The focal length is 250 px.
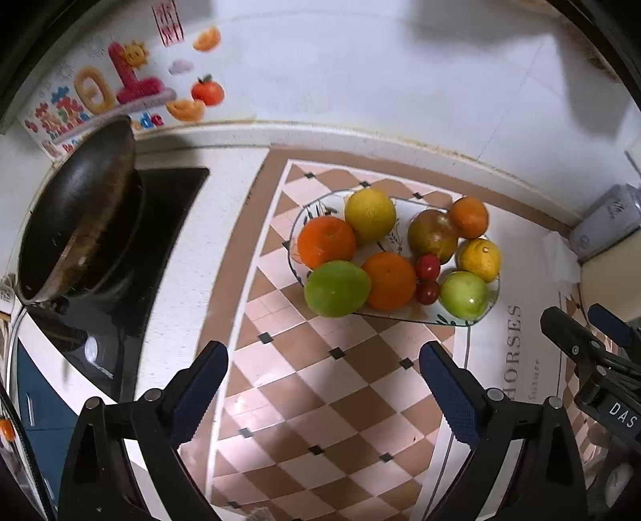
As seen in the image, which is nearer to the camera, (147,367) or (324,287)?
(324,287)

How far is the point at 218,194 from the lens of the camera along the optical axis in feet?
1.103

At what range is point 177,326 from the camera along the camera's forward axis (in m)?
0.268

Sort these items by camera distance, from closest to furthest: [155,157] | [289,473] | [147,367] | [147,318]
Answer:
[289,473]
[147,367]
[147,318]
[155,157]

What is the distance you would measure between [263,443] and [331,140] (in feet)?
1.384

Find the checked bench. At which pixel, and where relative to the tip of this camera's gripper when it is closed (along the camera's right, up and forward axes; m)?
[320, 401], offset (-0.001, -0.107, 0.112)

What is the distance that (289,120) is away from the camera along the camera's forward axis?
0.327 meters

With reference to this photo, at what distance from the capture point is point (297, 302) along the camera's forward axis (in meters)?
0.281

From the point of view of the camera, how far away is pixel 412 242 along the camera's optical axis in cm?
26.8

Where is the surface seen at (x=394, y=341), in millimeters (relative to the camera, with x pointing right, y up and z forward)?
(82, -79, 266)

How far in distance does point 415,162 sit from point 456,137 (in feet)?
0.270

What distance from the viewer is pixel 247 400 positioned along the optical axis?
0.791ft

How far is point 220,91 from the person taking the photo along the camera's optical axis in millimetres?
276

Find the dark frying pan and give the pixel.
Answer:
[76, 213]

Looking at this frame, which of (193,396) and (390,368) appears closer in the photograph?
(193,396)

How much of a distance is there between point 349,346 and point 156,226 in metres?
0.329

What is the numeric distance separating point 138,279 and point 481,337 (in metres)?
0.481

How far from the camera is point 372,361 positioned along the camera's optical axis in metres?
0.258

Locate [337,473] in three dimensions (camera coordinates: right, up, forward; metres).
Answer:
(0.017, -0.229, 0.211)
